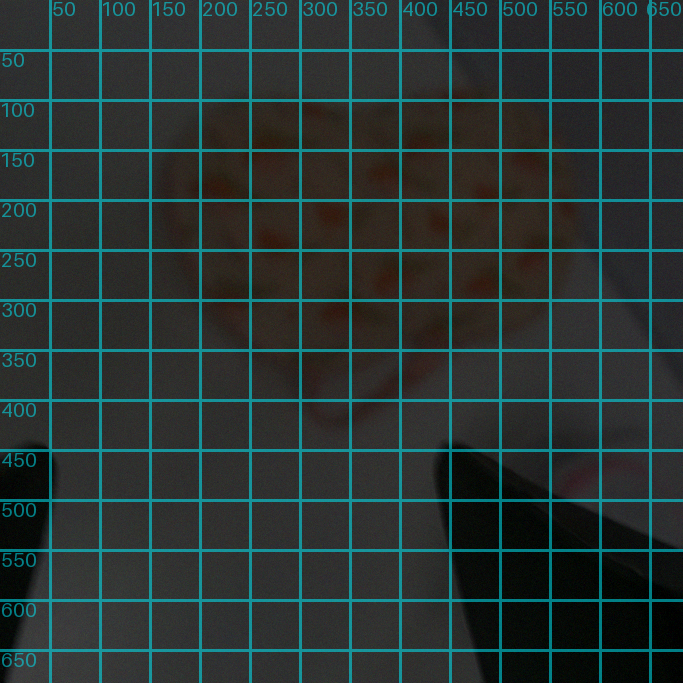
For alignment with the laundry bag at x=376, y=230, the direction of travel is right.
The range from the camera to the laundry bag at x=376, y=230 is 42 cm.
